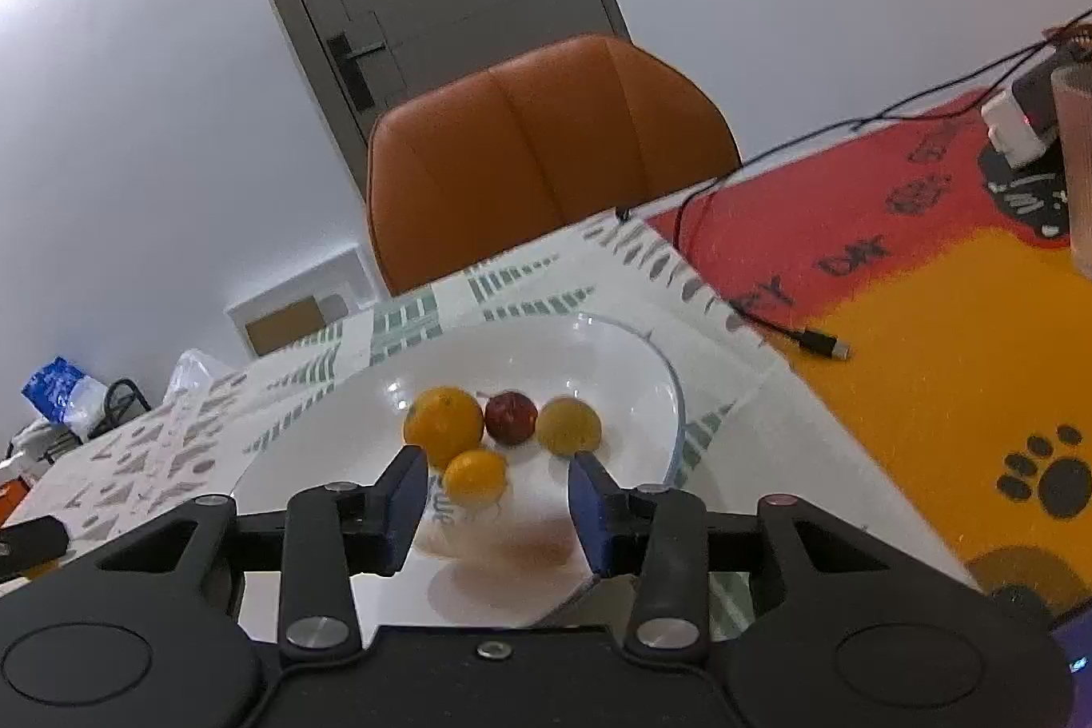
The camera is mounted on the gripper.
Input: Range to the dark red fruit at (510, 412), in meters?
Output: 0.26 m.
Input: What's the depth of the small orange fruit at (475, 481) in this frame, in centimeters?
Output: 23 cm.
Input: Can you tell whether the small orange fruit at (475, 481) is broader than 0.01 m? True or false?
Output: True.
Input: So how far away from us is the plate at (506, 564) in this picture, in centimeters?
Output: 20 cm.
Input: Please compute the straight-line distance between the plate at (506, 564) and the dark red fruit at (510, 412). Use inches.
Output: 3 in.
